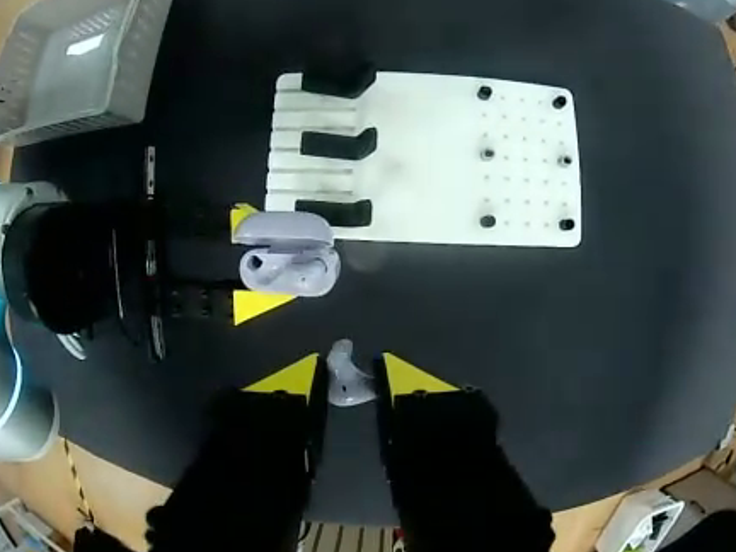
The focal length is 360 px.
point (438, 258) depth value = 31.4 centimetres
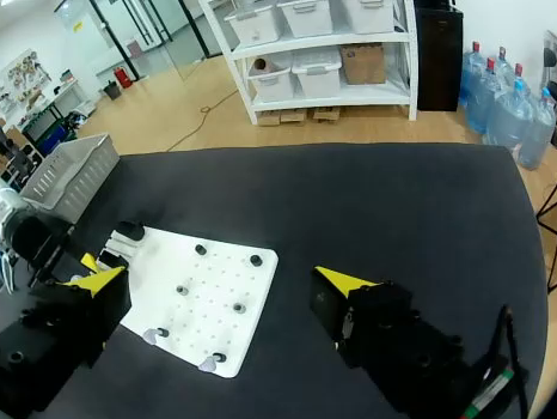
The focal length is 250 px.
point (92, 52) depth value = 297.5 centimetres
